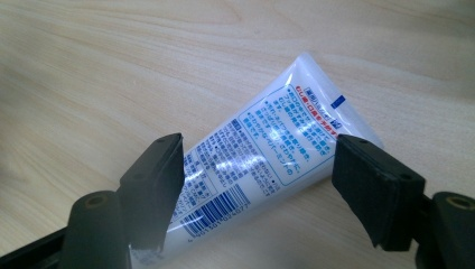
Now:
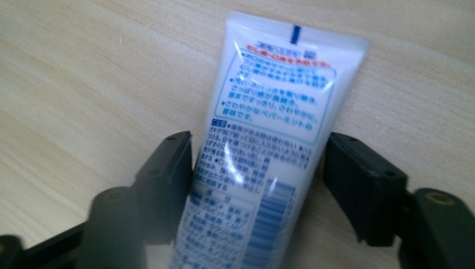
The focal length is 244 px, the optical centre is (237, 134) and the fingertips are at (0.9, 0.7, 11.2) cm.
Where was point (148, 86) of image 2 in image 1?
[154, 114]
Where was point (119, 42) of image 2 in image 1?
[133, 83]
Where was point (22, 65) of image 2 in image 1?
[66, 109]
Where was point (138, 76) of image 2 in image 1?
[147, 107]
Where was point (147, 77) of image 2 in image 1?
[153, 107]
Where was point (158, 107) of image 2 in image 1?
[162, 129]
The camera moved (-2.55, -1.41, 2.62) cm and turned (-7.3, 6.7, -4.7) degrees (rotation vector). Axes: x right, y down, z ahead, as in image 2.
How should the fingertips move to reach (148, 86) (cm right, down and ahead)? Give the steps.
Same point in image 1: (154, 114)
Lens distortion: small
Without the rotation = (154, 114) rotated by (7.3, -6.7, 4.7) degrees = (122, 72)
Disparity in x = 122 - 148 = -26 px
Pixels from centre = 122 - 237 = -115 px
Depth = (focal length * move right - pixels from centre * move ahead) / disparity = (244 * (-2.55) - (-115) * 2.62) / (-26) = (-622.2 - (-301.3)) / (-26) = -320.9 / (-26) = 12.3 cm
Right of the camera = (x - centre x) * depth / focal length = (148 - 237) * 12.3 / 244 = -4.5 cm
Down from the camera = (y - centre y) * depth / focal length = (86 - 134) * 12.3 / 244 = -2.4 cm
Offset = (right, down, depth) - fingertips = (-4.5, -2.4, 12.3) - (0.9, 0.7, 11.2) = (-5.4, -3.1, 1.1) cm
Between the fingers? no
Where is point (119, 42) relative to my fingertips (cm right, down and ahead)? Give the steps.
Same point in image 1: (133, 83)
Lens distortion: small
Without the rotation = (133, 83) rotated by (7.3, -6.7, 4.7) degrees = (99, 35)
Disparity in x = 99 - 119 = -20 px
Pixels from centre = 99 - 237 = -138 px
Depth = (focal length * move right - pixels from centre * move ahead) / disparity = (244 * (-2.55) - (-138) * 2.62) / (-20) = (-622.2 - (-361.56)) / (-20) = -260.64 / (-20) = 13.0 cm
Right of the camera = (x - centre x) * depth / focal length = (119 - 237) * 13.0 / 244 = -6.3 cm
Down from the camera = (y - centre y) * depth / focal length = (42 - 134) * 13.0 / 244 = -4.9 cm
Offset = (right, down, depth) - fingertips = (-6.3, -4.9, 13.0) - (0.9, 0.7, 11.2) = (-7.2, -5.6, 1.8) cm
Between the fingers? no
